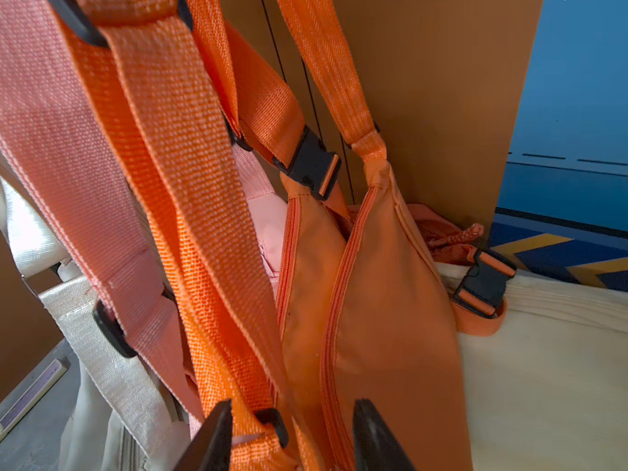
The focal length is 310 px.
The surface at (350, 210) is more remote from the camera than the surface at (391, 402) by 0.071 metres.
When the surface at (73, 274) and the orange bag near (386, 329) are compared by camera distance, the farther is the orange bag near (386, 329).
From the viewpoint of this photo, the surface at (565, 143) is 0.314 metres away.
